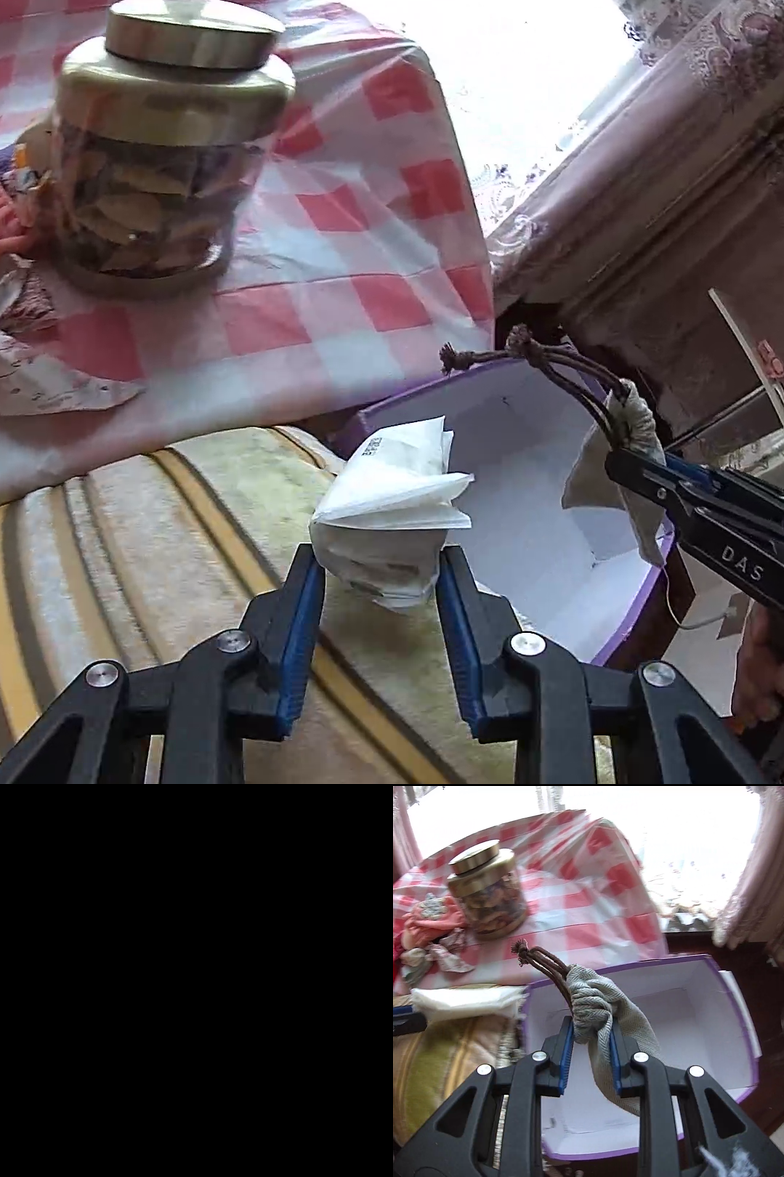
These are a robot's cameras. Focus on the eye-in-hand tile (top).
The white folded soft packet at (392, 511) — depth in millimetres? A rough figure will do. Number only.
101
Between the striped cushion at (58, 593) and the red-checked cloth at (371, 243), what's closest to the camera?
striped cushion
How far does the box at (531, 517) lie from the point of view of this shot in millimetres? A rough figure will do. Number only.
456
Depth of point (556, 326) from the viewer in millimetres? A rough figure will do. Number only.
1842
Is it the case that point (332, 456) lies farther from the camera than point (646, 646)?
nope
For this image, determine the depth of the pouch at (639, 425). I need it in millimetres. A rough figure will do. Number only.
205
